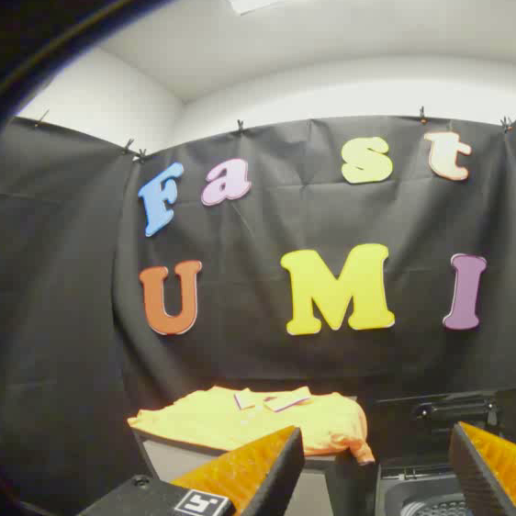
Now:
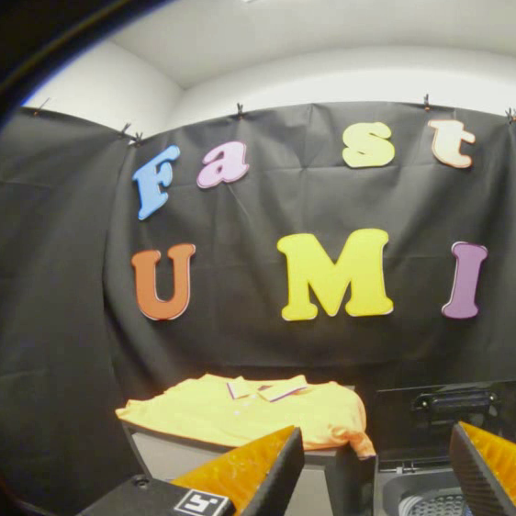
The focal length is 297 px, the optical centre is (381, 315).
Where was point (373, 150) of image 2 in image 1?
[371, 165]
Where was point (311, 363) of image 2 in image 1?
[315, 375]
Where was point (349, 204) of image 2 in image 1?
[349, 219]
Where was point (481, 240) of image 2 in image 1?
[480, 251]
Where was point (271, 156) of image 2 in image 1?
[272, 173]
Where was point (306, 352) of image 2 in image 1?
[310, 364]
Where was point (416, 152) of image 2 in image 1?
[413, 166]
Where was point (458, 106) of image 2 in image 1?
[453, 117]
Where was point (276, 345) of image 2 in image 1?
[281, 358]
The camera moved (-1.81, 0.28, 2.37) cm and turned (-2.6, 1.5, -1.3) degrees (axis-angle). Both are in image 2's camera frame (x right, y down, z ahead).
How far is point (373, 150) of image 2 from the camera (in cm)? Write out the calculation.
In image 1: (371, 165)
Lens distortion: too large to triangulate
Estimated depth: about 87.5 cm
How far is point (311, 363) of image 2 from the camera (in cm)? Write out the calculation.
In image 1: (315, 375)
Lens distortion: too large to triangulate
Estimated depth: about 93.0 cm
